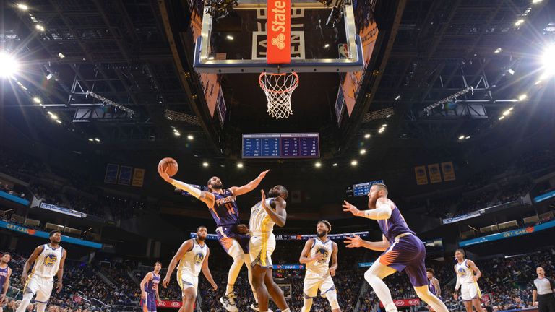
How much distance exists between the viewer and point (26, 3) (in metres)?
11.1

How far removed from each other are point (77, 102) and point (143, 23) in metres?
9.28

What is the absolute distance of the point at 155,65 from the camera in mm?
13586

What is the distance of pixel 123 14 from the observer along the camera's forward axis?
11.3 meters

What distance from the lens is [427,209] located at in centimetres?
2847

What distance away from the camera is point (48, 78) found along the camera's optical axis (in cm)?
1609

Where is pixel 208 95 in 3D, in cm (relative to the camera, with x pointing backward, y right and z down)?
(-1362, -275, -240)

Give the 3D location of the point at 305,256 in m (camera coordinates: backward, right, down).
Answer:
(-7.23, 0.59, 2.11)

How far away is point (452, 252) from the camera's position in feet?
91.1

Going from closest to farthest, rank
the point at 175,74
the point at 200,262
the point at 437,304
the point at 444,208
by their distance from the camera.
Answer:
the point at 437,304 < the point at 200,262 < the point at 175,74 < the point at 444,208

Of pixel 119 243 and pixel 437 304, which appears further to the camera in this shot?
pixel 119 243

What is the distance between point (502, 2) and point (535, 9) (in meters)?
1.37

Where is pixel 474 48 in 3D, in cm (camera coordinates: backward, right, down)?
(-1305, 751, -412)

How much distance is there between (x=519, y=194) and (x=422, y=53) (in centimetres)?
1627

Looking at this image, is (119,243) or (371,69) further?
(119,243)

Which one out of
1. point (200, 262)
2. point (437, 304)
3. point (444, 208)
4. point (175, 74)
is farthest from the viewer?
point (444, 208)

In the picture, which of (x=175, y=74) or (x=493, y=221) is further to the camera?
(x=493, y=221)

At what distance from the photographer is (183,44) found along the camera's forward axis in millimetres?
10969

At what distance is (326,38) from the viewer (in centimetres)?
866

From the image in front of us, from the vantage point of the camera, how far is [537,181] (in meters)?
22.7

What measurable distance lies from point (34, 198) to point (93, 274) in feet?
21.8

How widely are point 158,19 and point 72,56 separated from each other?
4.64 metres

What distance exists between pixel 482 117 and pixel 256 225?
17295 mm
